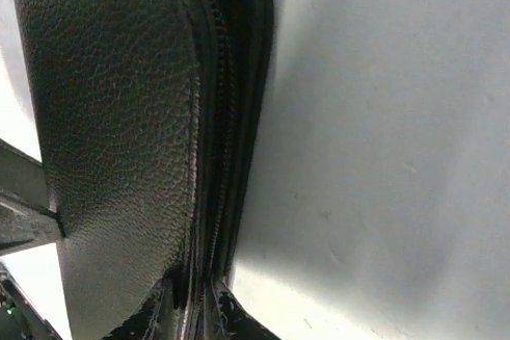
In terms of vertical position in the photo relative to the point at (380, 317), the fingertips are further up.
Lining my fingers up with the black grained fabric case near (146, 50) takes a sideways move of 1.1 centimeters left.
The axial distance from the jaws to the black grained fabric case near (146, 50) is 2.8 centimeters.
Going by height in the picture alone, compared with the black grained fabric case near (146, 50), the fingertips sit lower.
